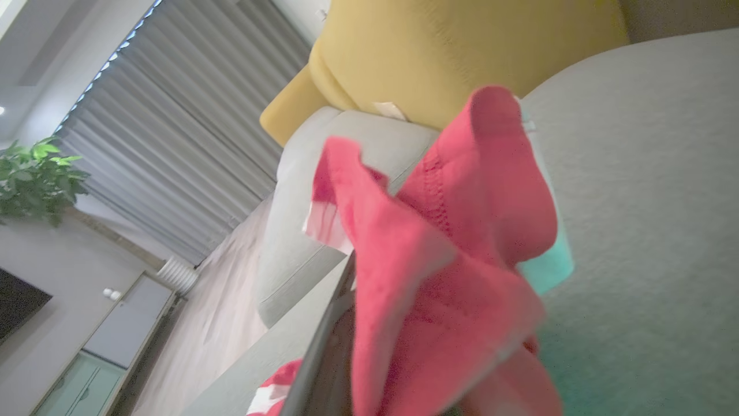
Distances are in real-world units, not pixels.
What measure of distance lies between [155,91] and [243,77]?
941mm

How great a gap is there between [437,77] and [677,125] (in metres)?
0.356

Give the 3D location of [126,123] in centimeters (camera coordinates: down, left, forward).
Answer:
(-118.4, 266.8, 301.8)

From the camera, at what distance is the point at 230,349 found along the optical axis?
1.387 metres

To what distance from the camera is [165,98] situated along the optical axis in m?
3.014

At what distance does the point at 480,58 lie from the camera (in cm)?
41.9

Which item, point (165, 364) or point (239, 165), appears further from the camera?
point (239, 165)

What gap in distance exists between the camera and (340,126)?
114.6cm

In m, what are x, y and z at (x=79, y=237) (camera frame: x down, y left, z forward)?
(0.061, 2.930, 2.755)

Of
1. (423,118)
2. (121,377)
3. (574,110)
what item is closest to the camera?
(574,110)

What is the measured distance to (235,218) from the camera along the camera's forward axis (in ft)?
12.101

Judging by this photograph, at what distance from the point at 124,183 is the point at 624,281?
436.4 centimetres

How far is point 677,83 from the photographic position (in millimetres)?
207

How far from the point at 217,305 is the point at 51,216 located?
7.186ft

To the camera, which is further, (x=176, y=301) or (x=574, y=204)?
(x=176, y=301)

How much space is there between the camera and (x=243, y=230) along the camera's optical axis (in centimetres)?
319.9

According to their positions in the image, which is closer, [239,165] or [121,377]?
[121,377]

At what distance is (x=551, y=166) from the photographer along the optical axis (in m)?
0.233

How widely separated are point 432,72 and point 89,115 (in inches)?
160.62

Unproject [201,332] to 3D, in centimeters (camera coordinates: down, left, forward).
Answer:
(66.3, 111.1, 185.2)

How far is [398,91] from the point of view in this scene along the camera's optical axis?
68.0 centimetres

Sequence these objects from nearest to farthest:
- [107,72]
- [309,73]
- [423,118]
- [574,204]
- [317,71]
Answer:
[574,204]
[423,118]
[317,71]
[309,73]
[107,72]

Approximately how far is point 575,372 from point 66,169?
3.819 meters
